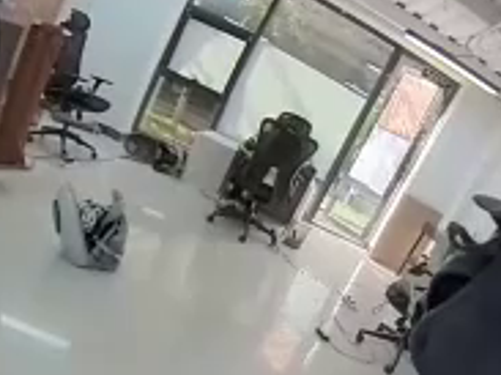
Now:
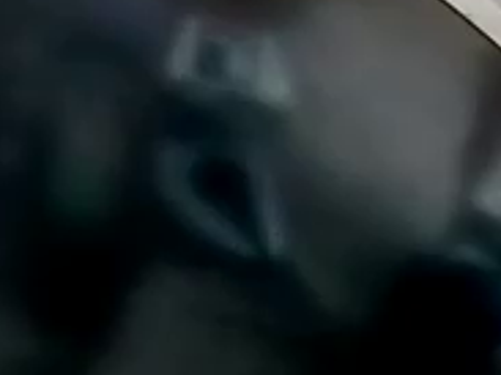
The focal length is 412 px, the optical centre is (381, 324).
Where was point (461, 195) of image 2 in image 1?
out of view
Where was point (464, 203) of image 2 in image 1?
out of view
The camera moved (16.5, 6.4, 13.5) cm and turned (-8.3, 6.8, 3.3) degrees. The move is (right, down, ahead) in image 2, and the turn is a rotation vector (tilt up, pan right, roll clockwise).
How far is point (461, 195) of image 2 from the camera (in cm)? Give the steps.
Match in image 1: out of view, so can't triangulate
Estimated depth ≈ 17.7 cm
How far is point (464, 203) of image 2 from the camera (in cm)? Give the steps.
Match in image 1: out of view, so can't triangulate
Estimated depth ≈ 17.9 cm
